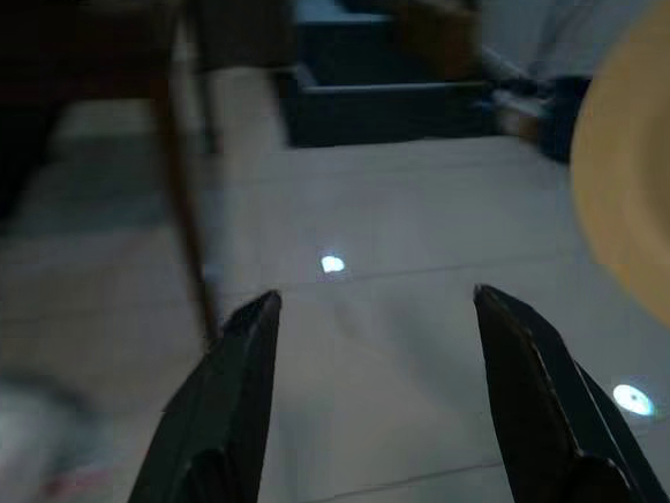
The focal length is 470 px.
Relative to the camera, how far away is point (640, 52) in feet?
0.806

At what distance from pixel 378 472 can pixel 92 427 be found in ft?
1.836

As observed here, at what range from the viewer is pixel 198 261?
869mm

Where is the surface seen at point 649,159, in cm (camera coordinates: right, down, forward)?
(16.8, -4.9, 24.8)

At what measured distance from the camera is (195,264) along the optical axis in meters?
0.870

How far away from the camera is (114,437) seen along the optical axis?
2.997ft

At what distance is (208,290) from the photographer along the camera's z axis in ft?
3.019

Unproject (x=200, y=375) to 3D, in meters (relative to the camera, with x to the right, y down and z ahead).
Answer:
(-0.023, 0.022, 0.083)

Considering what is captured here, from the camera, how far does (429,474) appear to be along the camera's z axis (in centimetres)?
86.2

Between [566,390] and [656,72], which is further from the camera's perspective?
[656,72]

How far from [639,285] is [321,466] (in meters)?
0.760

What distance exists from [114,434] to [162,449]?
3.255 feet

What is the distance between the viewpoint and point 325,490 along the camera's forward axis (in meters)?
0.858

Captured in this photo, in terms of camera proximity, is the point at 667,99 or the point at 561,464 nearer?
the point at 561,464

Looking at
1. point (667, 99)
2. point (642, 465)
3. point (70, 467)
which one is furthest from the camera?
point (70, 467)

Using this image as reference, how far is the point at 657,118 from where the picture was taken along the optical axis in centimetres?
24.3

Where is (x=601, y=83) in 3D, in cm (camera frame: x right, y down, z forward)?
(15.2, -9.6, 26.5)

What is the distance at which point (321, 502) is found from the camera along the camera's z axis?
0.847 m

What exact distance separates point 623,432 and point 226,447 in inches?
2.30

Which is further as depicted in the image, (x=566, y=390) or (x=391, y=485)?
(x=391, y=485)

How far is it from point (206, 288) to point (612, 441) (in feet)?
2.937

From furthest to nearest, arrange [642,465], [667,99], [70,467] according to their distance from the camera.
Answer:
[70,467]
[667,99]
[642,465]
